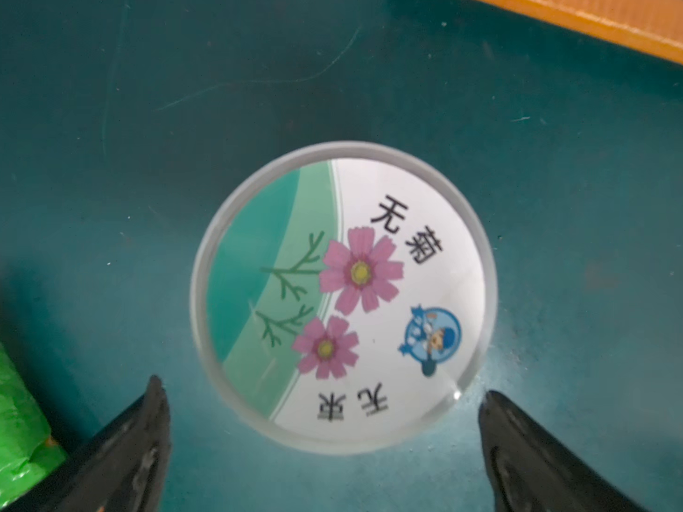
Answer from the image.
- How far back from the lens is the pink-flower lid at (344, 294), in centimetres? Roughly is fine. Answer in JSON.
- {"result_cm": 8}
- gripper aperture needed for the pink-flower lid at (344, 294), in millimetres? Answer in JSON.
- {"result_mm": 81}
